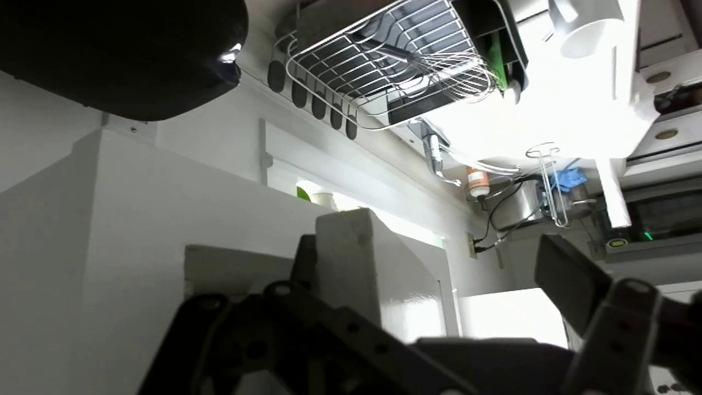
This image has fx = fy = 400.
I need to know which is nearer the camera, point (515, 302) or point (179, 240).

Point (179, 240).

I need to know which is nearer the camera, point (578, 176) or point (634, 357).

Point (634, 357).

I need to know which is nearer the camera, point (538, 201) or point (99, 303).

Point (99, 303).

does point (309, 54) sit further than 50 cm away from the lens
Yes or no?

Yes.

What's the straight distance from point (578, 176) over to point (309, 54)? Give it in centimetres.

129 cm.

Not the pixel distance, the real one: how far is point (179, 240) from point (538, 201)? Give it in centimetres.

163 cm.

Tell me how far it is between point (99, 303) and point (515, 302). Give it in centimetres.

149 cm.

